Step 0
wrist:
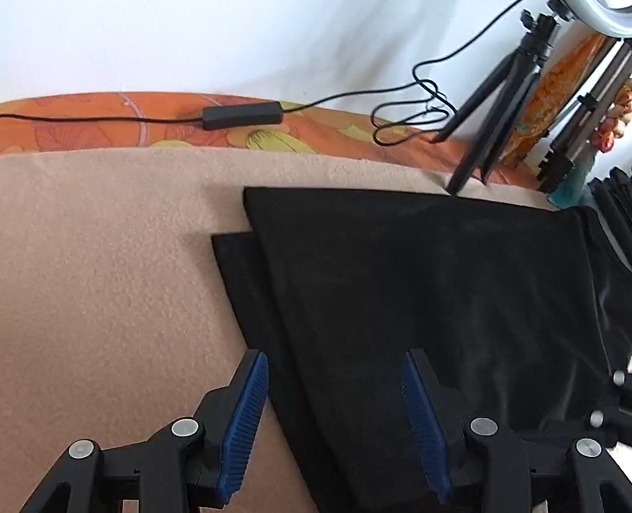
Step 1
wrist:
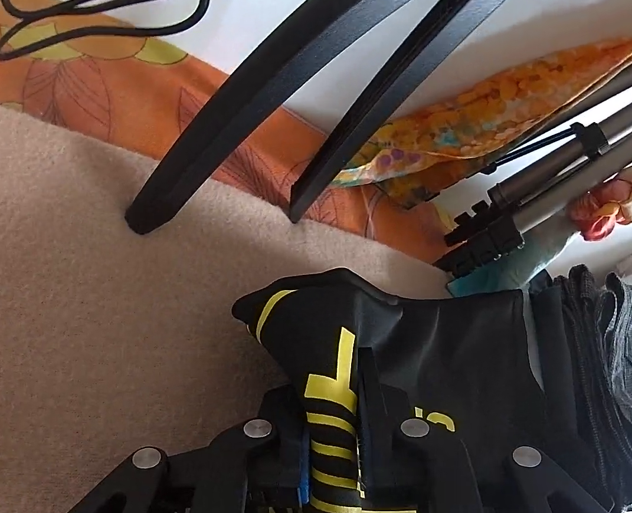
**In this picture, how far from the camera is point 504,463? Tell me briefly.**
That's 6.1 cm.

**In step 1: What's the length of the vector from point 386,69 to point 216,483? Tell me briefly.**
12.8 cm

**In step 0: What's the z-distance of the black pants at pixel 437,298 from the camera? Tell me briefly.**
I'd say 23.4 cm.

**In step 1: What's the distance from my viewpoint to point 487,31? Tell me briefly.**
16.4 cm or so.

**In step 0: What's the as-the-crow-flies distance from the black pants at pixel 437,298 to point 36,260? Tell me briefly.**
The distance is about 25.0 cm.

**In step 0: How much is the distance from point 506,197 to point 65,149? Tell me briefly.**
Looks like 44.2 cm.

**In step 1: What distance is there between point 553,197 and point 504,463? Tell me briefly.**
I'd say 19.9 cm.

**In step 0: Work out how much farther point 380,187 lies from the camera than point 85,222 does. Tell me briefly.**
11.2 cm.

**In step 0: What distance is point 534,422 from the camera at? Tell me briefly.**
19.1 cm or so.

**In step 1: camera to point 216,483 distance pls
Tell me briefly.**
Depth: 6.0 cm.

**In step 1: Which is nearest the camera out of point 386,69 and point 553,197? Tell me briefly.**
Point 386,69 is the nearer one.

